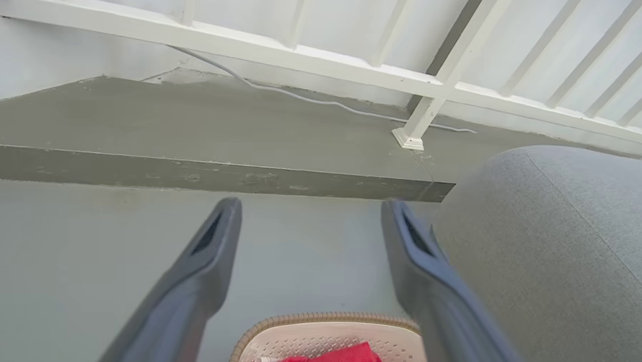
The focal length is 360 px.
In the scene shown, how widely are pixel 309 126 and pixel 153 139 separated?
1.152 ft

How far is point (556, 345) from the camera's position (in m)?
0.447

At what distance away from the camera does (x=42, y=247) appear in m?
0.481

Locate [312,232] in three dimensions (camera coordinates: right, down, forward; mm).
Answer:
(-17, 100, 691)

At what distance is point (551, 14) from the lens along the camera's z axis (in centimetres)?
86.6

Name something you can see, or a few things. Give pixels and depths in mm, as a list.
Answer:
- white railing (428, 86): 811 mm
- basket (300, 339): 428 mm

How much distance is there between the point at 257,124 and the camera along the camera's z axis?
76.8 centimetres

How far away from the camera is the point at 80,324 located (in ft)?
1.417

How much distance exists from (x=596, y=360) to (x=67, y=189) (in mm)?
786

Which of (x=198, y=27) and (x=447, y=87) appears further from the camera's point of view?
(x=447, y=87)

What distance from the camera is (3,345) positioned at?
38.3 cm

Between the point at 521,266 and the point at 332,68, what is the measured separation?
47.3 centimetres

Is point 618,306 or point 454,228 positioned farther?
point 454,228

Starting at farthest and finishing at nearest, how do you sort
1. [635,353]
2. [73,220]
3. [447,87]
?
[447,87] → [73,220] → [635,353]

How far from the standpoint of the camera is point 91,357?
1.346 ft

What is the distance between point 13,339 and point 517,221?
0.685m

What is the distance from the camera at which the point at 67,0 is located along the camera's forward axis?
50.5 cm

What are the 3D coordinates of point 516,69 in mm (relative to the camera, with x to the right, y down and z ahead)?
(478, -273, 893)
